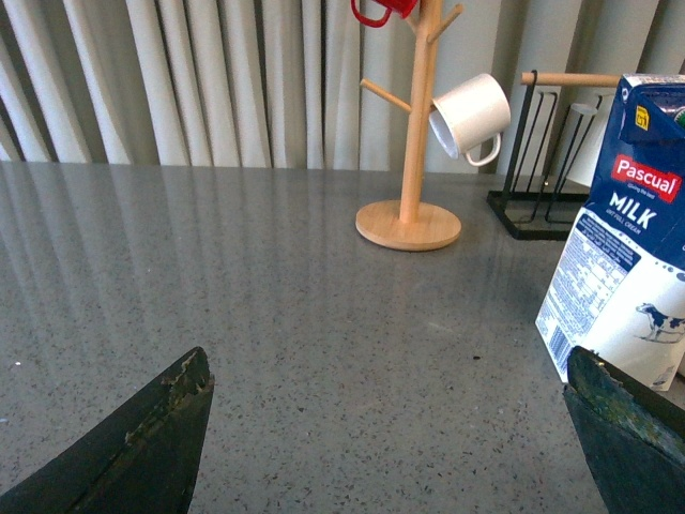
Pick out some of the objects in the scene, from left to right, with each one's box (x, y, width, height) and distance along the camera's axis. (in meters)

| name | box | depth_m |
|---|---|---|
| white curtain | [0, 0, 685, 172] | 0.655 |
| wooden mug tree | [356, 0, 107, 251] | 0.516 |
| white mug | [429, 74, 82, 92] | 0.440 |
| blue milk carton | [536, 75, 149, 315] | 0.264 |

